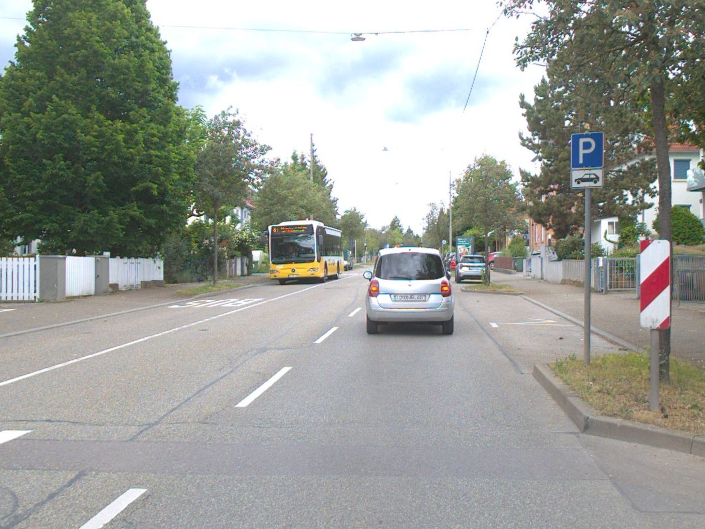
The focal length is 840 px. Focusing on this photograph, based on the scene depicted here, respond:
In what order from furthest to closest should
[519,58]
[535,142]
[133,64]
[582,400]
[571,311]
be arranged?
[535,142] → [133,64] → [571,311] → [519,58] → [582,400]

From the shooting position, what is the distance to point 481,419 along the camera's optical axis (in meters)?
7.71

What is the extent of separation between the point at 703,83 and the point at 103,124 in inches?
895

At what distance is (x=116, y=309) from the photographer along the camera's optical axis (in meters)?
22.8

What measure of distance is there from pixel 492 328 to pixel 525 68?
7333 millimetres

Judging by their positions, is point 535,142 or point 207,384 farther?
point 535,142

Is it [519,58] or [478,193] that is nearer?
[519,58]

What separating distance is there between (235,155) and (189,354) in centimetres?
2227

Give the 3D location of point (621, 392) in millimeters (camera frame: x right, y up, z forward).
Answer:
(2491, -1125, 7651)

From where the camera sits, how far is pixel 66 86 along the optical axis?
2817 centimetres

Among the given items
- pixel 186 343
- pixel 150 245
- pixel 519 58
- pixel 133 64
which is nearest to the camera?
pixel 519 58

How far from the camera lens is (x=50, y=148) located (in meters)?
28.2

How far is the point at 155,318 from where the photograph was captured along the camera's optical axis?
2002 cm

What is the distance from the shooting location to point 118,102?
2984 centimetres

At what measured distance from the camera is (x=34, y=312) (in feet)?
68.9

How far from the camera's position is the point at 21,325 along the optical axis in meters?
18.0

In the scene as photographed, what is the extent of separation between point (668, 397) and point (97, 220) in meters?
24.1

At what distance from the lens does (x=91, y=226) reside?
2831 centimetres

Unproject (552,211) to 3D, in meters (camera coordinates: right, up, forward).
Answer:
(9.80, 2.45, 40.61)

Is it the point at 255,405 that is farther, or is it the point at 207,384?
the point at 207,384

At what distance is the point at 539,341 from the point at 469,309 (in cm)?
740

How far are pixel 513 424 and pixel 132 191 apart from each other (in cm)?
2518

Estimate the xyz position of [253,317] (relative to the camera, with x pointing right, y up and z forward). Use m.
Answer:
(-2.27, -1.15, 19.22)
